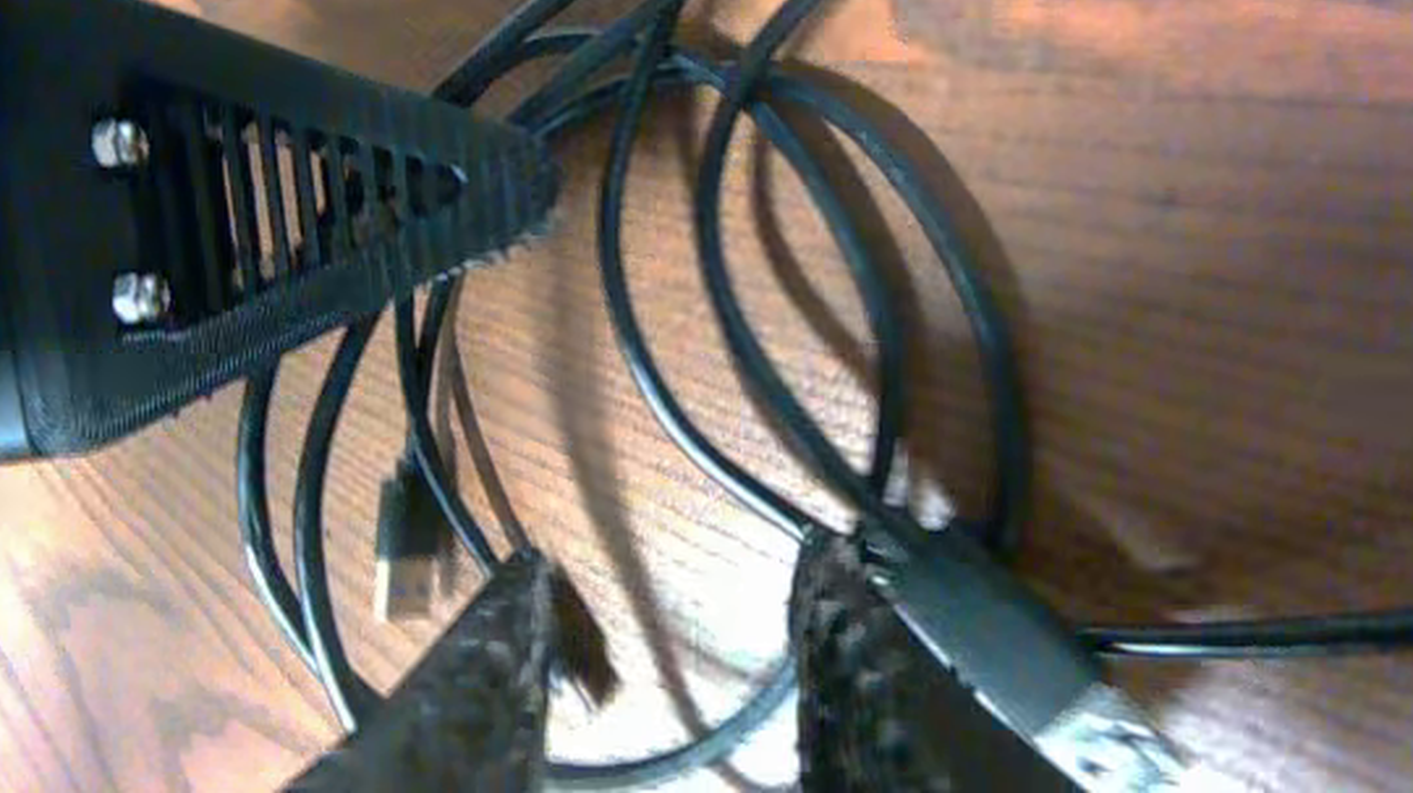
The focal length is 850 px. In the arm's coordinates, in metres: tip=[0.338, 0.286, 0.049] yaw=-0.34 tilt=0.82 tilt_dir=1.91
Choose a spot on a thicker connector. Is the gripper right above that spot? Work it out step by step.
Thicker connector: at (1000, 634)
Spot straight below the gripper: (839, 578)
Error right in the picture: about 0.027 m
Error up in the picture: about -0.004 m
Picture right, in the arm's axes = (cos(yaw), sin(yaw)) = (cos(-0.34), sin(-0.34)) = (0.943, -0.333)
Picture up, in the arm's axes = (-sin(yaw), cos(yaw)) = (0.333, 0.943)
Move = error right * picture right + error up * picture up = 0.027 * (0.943, -0.333) + (-0.004) * (0.333, 0.943) = (0.024, -0.013) m
Goal = tip + move = (0.338, 0.286) + (0.024, -0.013) = (0.362, 0.273) m
Length of the move = sqrt(0.024^2 + (-0.013)^2) = 0.027 m
Lined up (within 0.02 m)? 0.027 >= 0.02, so no
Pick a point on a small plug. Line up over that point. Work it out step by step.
Small plug: at (409, 545)
Spot straight below the gripper: (839, 578)
Error right in the picture: about -0.103 m
Error up in the picture: about 0.001 m
Picture right, in the arm's axes = (cos(yaw), sin(yaw)) = (cos(-0.34), sin(-0.34)) = (0.943, -0.333)
Picture up, in the arm's axes = (-sin(yaw), cos(yaw)) = (0.333, 0.943)
Move = error right * picture right + error up * picture up = -0.103 * (0.943, -0.333) + 0.001 * (0.333, 0.943) = (-0.097, 0.035) m
Goal = tip + move = (0.338, 0.286) + (-0.097, 0.035) = (0.241, 0.321) m
Length of the move = sqrt((-0.097)^2 + 0.035^2) = 0.103 m
Lined up before the move (within 0.02 m)? 0.103 >= 0.02, so no
